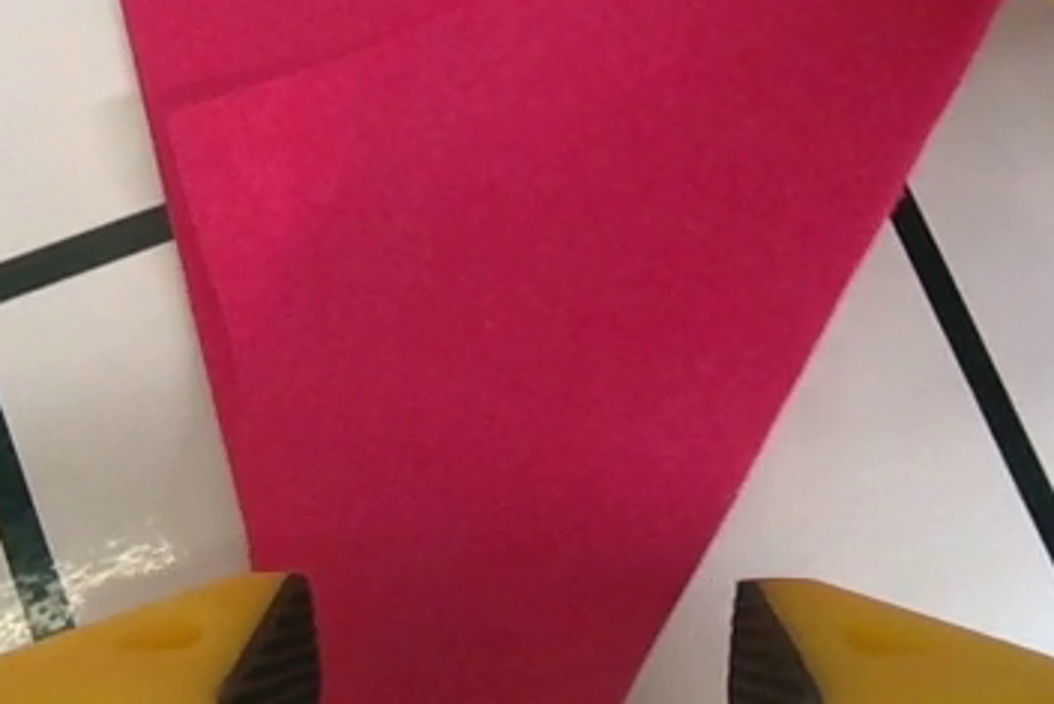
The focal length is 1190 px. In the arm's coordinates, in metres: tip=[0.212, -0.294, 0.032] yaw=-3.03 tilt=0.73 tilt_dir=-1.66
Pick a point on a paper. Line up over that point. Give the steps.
Paper: at (513, 166)
Where the gripper would land: (484, 611)
Offset right in the picture ≈ 0.001 m
Offset up in the picture ≈ 0.042 m
Picture right, in the arm's axes = (cos(yaw), sin(yaw)) = (cos(-3.03), sin(-3.03)) = (-0.994, -0.111)
Picture up, in the arm's axes = (-sin(yaw), cos(yaw)) = (0.111, -0.994)
Move = offset right * picture right + offset up * picture up = 0.001 * (-0.994, -0.111) + 0.042 * (0.111, -0.994) = (0.004, -0.042) m
Goal = tip + move = (0.212, -0.294) + (0.004, -0.042) = (0.216, -0.336) m
Distance to move = sqrt(0.004^2 + (-0.042)^2) = 0.042 m
Lined up to begin with (within 0.02 m)? 0.042 >= 0.02, so no
